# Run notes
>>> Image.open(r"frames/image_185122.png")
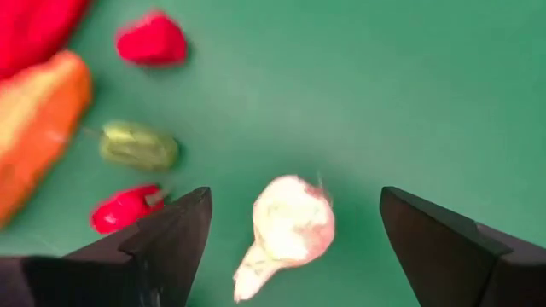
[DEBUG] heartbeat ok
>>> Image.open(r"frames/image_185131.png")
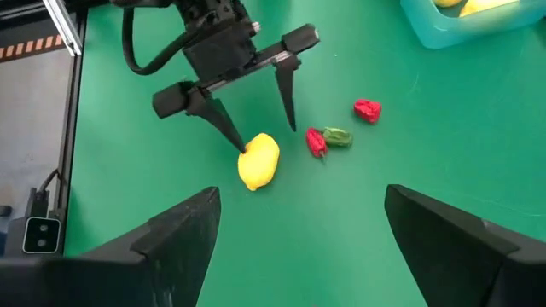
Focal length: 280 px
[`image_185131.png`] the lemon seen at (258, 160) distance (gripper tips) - 23 cm.
